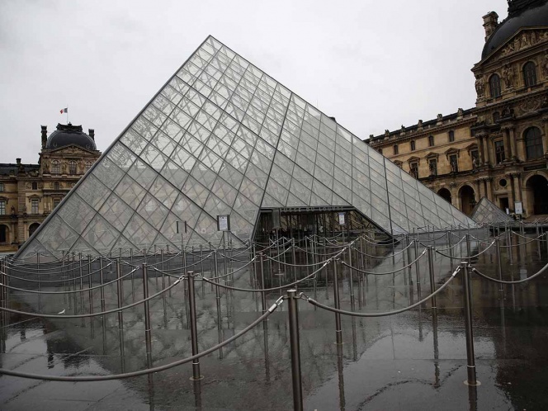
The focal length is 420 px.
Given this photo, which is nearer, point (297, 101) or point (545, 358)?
point (545, 358)

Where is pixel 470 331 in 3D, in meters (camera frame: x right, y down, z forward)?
(1.73, 1.11, 3.68)

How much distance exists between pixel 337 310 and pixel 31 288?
1018cm

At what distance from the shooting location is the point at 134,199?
15148 millimetres

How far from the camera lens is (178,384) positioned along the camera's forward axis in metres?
3.90

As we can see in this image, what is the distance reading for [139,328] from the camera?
6.06 m

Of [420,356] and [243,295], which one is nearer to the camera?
[420,356]

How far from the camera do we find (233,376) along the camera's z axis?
13.1ft

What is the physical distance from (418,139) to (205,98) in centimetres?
3942

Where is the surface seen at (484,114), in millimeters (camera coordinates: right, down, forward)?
(22005, -9554, 43906)

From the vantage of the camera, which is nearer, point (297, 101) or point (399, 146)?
point (297, 101)

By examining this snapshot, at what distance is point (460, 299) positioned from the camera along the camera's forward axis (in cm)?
693

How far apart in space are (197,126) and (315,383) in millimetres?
17187

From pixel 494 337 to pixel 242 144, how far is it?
15.7 meters

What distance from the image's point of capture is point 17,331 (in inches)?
246

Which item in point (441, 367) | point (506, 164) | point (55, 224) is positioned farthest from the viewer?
point (506, 164)

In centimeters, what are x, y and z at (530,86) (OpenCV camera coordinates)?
(2410, -1121, 3941)

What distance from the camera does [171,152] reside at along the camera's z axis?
17.6m

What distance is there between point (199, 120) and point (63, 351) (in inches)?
637

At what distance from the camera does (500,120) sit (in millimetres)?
41250

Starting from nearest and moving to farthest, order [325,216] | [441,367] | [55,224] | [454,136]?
[441,367]
[55,224]
[325,216]
[454,136]

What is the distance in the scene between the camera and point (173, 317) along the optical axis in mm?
6652

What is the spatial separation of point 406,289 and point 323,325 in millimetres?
3198
